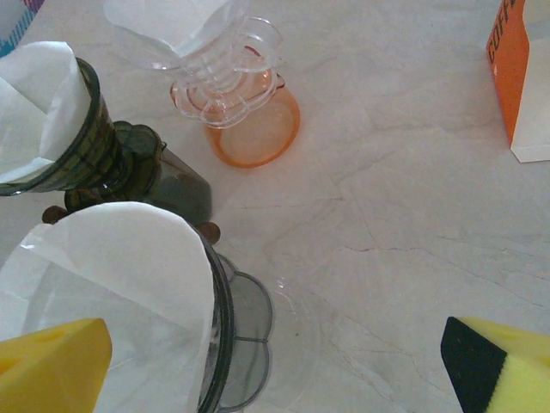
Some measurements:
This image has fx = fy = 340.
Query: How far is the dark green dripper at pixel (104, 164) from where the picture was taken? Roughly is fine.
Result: 9in
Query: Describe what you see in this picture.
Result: Three see-through coffee drippers stand on the left side of a light tabletop, each lined with white paper. An orange and white package is partly visible at the upper right. The yellow tips of a gripper show at the bottom corners, and the one on the right has a black face.
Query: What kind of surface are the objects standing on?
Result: They are standing on a pale, marble-patterned surface with faint veins.
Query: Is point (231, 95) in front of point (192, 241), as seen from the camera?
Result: no
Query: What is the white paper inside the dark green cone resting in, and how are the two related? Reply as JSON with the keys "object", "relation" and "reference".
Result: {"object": "white paper filter", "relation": "in", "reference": "dark green dripper"}
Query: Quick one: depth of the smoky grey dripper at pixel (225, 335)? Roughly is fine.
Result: 5in
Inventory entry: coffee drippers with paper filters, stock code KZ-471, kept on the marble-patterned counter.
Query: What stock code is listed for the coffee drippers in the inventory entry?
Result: The stock code listed for the coffee drippers is KZ-471.
